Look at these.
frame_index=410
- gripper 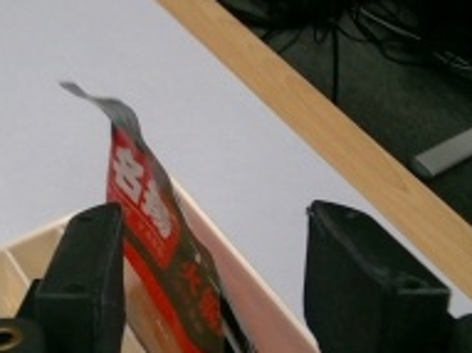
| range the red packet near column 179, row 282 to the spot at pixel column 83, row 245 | 85 mm |
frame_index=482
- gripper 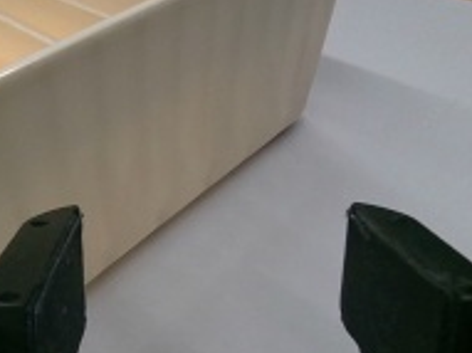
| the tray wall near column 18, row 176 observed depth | 115 mm |
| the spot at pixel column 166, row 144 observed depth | 162 mm |
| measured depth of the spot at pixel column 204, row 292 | 179 mm |
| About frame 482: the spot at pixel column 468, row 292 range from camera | 72 mm |
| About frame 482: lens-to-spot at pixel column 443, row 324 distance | 72 mm |
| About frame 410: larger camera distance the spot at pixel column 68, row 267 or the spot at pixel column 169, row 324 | the spot at pixel column 169, row 324 |
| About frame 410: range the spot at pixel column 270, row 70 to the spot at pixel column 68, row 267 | 411 mm |
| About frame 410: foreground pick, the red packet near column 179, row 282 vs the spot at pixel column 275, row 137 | the red packet near column 179, row 282 |
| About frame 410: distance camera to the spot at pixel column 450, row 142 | 1545 mm |
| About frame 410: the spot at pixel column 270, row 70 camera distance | 470 mm |
